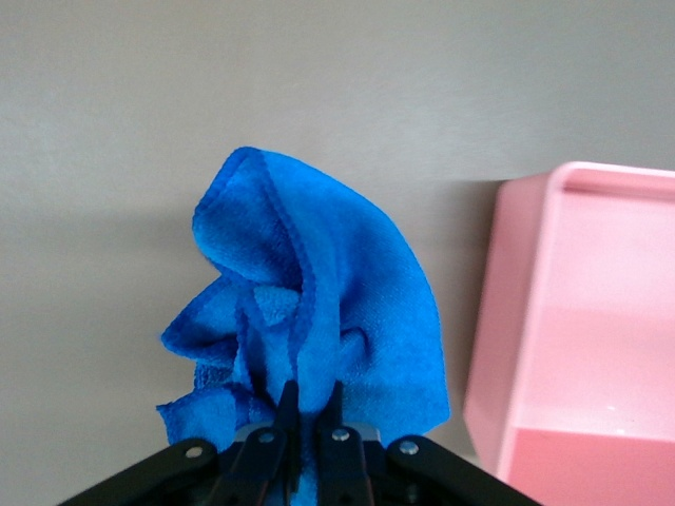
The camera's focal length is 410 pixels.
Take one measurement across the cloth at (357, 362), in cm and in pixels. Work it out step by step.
Physical size ≈ 12.0 cm
Edge pixels: (207, 287), (449, 408)
Apparent size = √((449 - 207)² + (408 - 287)²) = 271 px
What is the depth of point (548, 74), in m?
0.318
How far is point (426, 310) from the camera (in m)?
0.175
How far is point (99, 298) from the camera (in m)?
0.350
